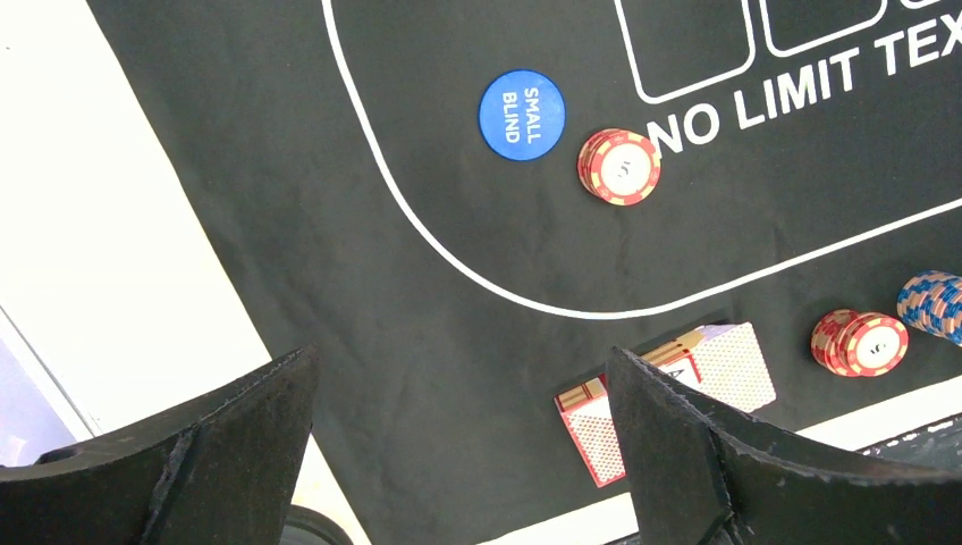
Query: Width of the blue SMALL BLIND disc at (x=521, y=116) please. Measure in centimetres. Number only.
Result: 4.9
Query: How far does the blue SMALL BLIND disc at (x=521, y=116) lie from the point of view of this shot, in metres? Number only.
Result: 0.272
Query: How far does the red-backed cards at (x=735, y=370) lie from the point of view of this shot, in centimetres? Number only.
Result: 31.1
